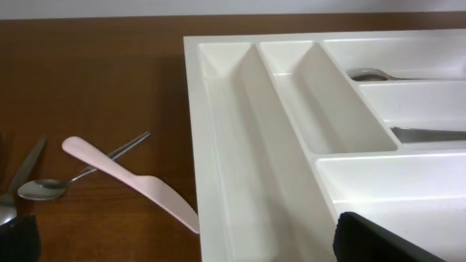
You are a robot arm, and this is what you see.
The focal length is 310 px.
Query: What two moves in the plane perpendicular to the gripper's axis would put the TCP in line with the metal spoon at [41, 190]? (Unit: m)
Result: Move the gripper 0.132 m to the left and 0.107 m down.
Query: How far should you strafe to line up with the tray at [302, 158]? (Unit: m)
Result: Best guess: 0.095 m to the right.
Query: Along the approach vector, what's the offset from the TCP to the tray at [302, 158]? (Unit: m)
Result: Something like 0.149 m.
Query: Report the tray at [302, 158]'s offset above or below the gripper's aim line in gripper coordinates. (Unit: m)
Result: In the end effector's frame, the vertical correction needed to align with the tray at [302, 158] is 0.071 m down.
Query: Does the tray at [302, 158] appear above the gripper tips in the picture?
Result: Yes.
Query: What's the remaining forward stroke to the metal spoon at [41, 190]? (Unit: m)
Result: Roughly 0.152 m ahead of the tips.
